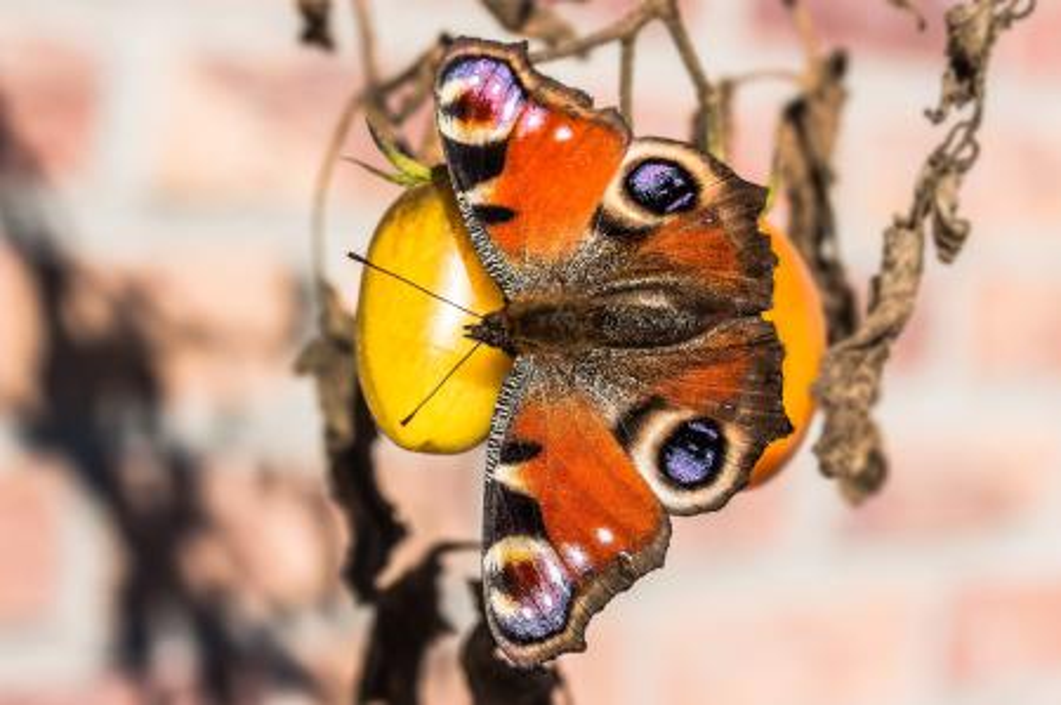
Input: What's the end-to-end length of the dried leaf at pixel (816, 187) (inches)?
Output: approx. 1.0 inches
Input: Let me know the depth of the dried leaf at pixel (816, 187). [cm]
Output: approx. 24.9 centimeters
